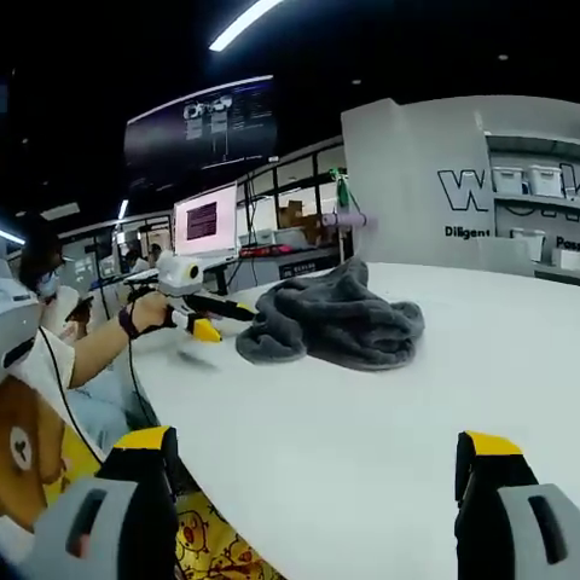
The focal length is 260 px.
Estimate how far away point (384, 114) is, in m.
2.26
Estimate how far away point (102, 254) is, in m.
2.40
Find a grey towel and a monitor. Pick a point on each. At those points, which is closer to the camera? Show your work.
Grey towel: pixel (329, 317), depth ≈ 37.0 cm
Monitor: pixel (204, 218), depth ≈ 78.6 cm
Depths: 37.0 < 78.6
Answer: grey towel
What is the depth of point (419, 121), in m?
2.07
